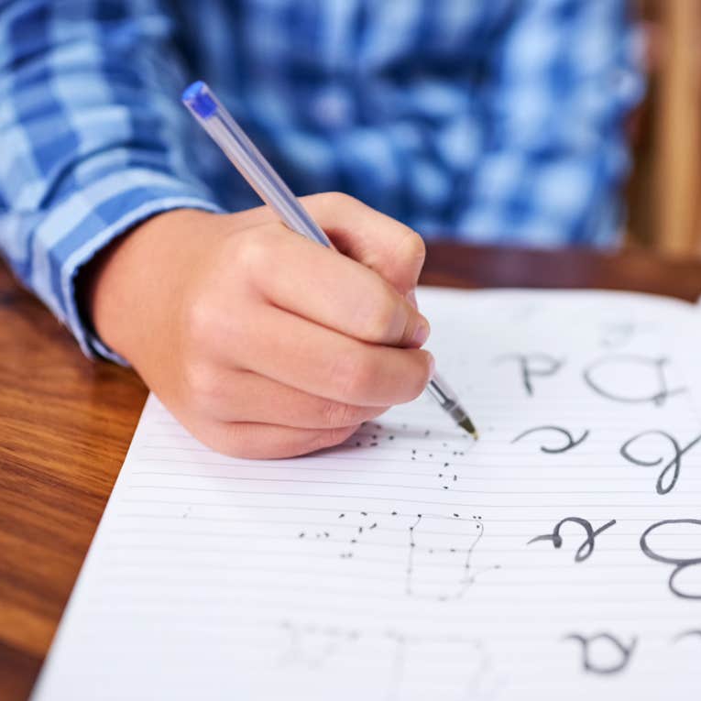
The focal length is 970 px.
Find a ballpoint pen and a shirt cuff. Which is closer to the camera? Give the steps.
Ballpoint pen: at (286, 204), depth ≈ 26.9 cm
Shirt cuff: at (103, 227), depth ≈ 33.2 cm
Depths: 26.9 < 33.2
Closer to the camera: ballpoint pen
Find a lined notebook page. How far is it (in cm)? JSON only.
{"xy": [484, 539], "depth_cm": 26.9}
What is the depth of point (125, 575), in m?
0.25
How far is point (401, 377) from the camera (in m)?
0.27
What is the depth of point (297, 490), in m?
0.28
